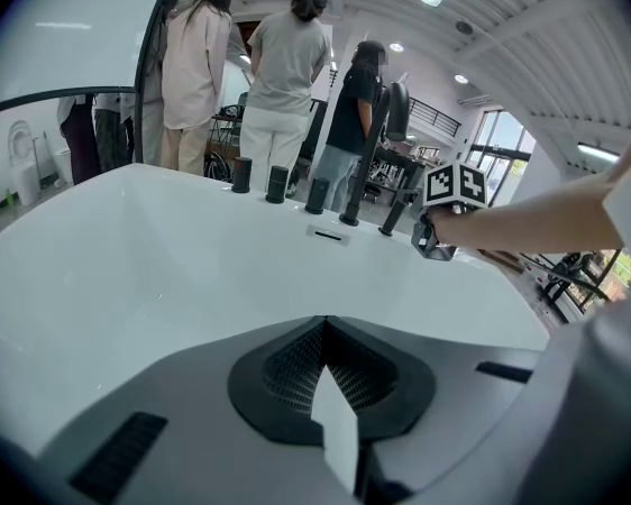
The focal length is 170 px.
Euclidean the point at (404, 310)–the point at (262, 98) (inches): 41.6
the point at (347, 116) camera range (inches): 29.7
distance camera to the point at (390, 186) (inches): 94.8
